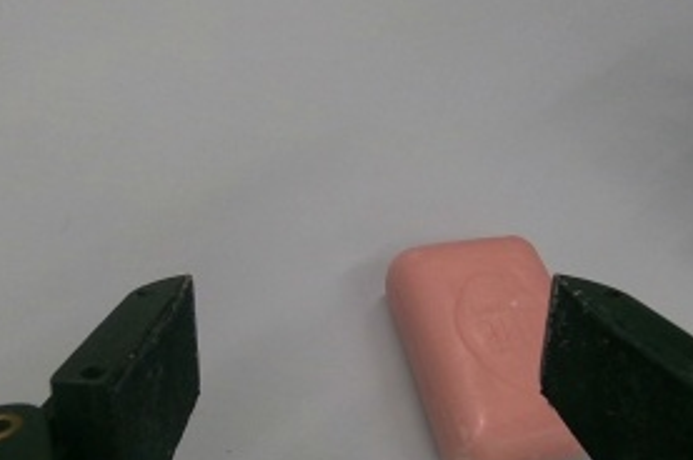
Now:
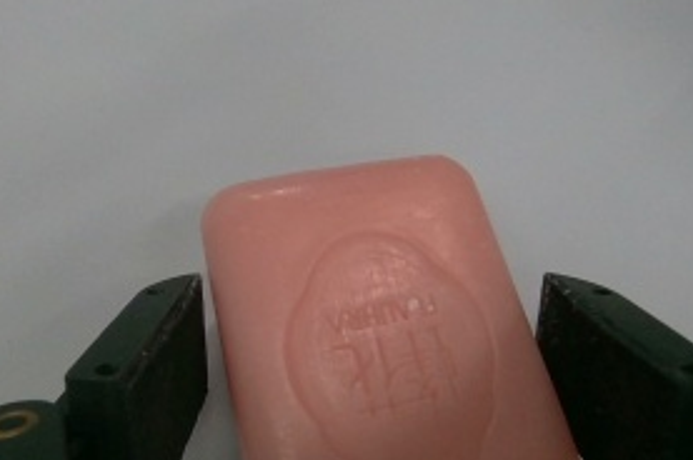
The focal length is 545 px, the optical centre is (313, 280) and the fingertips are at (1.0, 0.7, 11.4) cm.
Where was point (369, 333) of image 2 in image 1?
[495, 316]
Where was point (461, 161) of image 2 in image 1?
[525, 238]
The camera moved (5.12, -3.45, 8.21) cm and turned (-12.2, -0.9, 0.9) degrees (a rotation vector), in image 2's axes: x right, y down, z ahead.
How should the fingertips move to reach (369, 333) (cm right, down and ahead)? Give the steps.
Same point in image 1: (495, 316)
Lens distortion: small
With the camera's turn undone = (495, 316) rotated by (12.2, 0.9, -0.9) degrees = (506, 196)
Shift in x = 506 − 369 = 137 px
Pixels from centre = 506 − 313 = 193 px
Depth = (focal length × move right − pixels from centre × move ahead) / shift = (545 × 5.12 − 193 × 8.21) / 137 = (2790.4 − 1584.53) / 137 = 1205.87 / 137 = 8.8 cm
Right of the camera = (x − centre x) × depth / focal length = (369 − 313) × 8.8 / 545 = 0.9 cm
Down from the camera = (y − centre y) × depth / focal length = (333 − 280) × 8.8 / 545 = 0.9 cm
From the fingertips = (right, down, depth) − fingertips = (0.9, 0.9, 8.8) − (1.0, 0.7, 11.4) = (-0.1, 0.2, -2.6) cm
Would the fingertips close on that exact spot? yes
